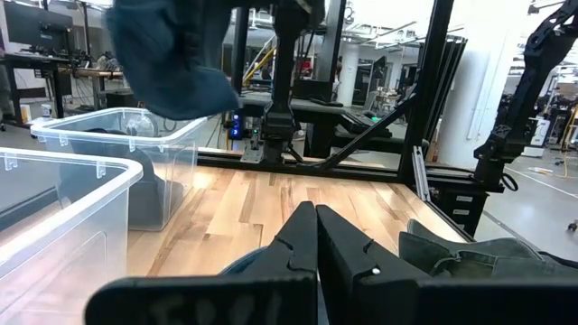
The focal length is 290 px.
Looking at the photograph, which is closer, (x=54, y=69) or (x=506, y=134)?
(x=506, y=134)

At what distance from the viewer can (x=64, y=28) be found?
11.391 ft

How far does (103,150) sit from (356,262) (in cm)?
39.5

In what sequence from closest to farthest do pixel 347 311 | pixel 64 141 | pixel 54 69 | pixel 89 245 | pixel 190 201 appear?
pixel 347 311
pixel 89 245
pixel 64 141
pixel 190 201
pixel 54 69

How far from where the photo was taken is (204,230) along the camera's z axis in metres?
0.46

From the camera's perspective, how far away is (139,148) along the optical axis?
14.47 inches

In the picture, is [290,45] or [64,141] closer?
[64,141]

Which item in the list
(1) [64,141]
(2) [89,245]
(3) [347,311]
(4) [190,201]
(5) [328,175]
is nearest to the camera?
(3) [347,311]

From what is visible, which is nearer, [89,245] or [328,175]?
[89,245]

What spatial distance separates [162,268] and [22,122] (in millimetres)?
4395

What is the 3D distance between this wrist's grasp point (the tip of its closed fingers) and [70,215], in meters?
0.17

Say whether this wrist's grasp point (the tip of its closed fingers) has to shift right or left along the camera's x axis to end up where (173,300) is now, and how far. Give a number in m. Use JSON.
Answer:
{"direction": "left", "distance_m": 0.025}

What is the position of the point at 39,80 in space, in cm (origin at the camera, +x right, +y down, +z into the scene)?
(-315.9, -105.6, 362.1)

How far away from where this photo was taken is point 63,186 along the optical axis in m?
0.30

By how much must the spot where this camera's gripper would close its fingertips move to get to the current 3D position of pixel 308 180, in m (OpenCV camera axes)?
(0.032, 0.018, 0.623)

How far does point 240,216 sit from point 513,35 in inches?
177.59

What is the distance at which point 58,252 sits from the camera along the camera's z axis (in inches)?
8.24

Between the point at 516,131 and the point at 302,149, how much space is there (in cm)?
67.9

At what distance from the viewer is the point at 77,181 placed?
296 millimetres

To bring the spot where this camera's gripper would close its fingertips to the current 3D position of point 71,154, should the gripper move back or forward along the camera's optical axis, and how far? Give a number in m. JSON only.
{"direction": "forward", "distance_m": 0.177}

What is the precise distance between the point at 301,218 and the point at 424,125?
2.469ft

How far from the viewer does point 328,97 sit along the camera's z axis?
1169 millimetres

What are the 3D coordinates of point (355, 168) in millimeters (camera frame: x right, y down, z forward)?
(177, 9, 814)

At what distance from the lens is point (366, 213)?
586mm

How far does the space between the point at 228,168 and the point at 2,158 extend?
0.48 meters

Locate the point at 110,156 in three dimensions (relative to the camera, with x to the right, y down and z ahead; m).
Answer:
(-0.231, -0.011, 0.370)

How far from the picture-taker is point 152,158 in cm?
37.6
